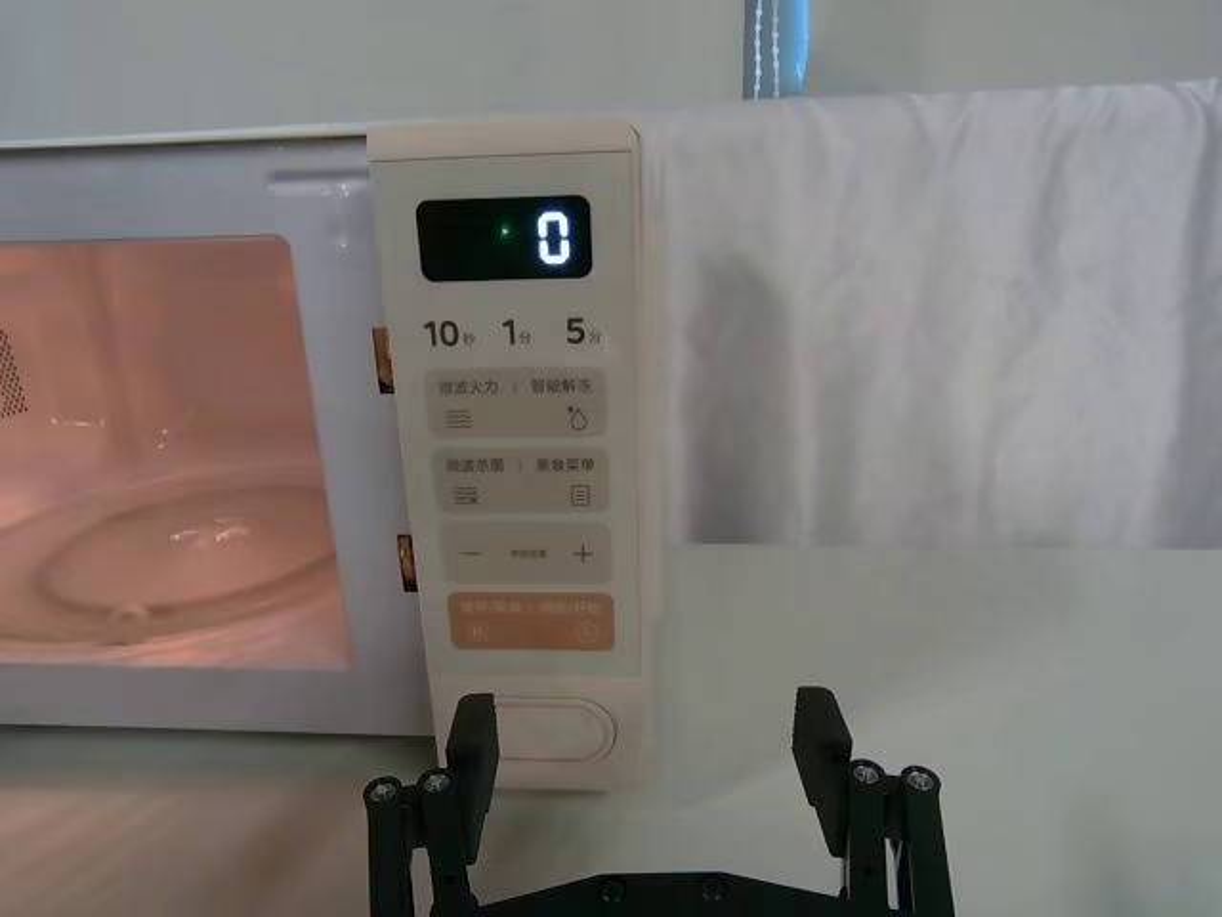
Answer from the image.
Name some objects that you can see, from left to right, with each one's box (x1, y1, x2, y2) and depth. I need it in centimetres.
white microwave oven: [0, 122, 657, 760]; 24.6 cm
white cloth: [645, 82, 1222, 548]; 54.1 cm

